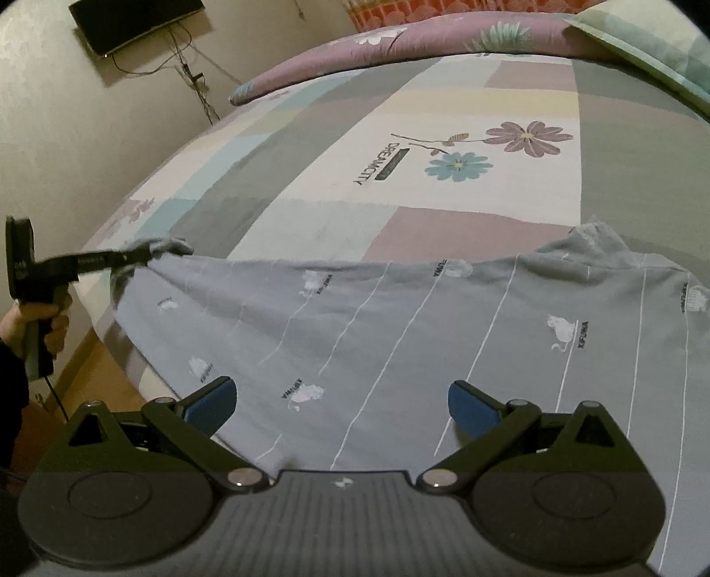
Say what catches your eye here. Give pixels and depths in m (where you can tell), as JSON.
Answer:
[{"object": "grey garment", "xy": [399, 337], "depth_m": 0.211}, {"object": "TV", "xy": [132, 22]}]

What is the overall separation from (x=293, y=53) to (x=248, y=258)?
234.5 centimetres

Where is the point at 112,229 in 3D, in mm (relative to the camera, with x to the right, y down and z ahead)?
(-667, -220, 758)

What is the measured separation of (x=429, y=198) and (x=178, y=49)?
6.364 feet

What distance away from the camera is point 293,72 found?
95.8cm

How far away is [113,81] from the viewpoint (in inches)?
41.76

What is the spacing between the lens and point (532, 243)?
0.729 feet

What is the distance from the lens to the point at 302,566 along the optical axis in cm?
3.3

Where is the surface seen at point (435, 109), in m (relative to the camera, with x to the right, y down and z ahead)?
(0.141, -0.305, 0.436)

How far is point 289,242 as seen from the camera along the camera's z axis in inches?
13.20

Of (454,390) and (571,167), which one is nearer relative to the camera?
(454,390)

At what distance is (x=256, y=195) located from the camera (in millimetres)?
444

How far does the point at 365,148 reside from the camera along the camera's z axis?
41.7 centimetres

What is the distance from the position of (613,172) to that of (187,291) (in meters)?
0.476

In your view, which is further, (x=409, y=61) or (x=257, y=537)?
(x=409, y=61)

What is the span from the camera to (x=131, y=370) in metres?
0.315

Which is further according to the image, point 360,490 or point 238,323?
point 238,323

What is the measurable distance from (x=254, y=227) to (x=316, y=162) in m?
0.142
